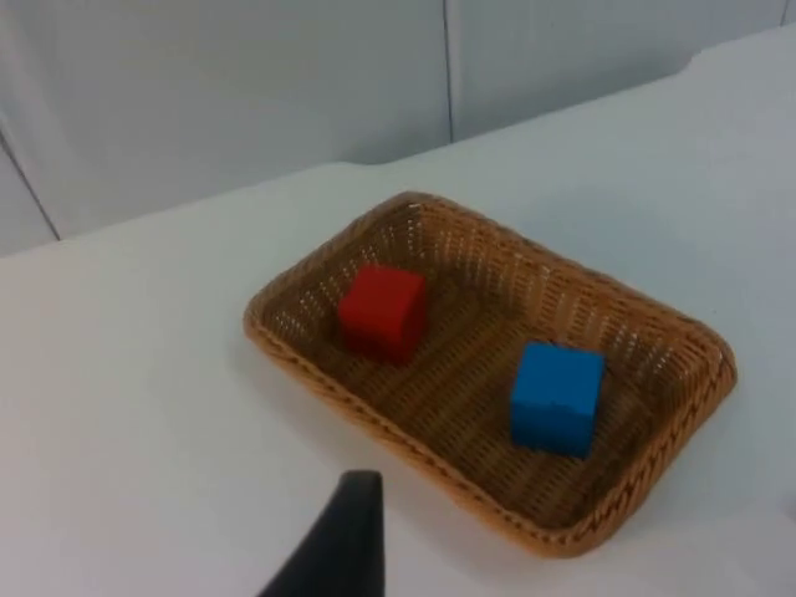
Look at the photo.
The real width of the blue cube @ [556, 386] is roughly 5.0 cm.
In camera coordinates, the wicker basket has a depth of 58.6 cm.
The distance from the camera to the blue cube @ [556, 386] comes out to 47.2 cm.
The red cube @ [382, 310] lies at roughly 53.3 cm from the camera.
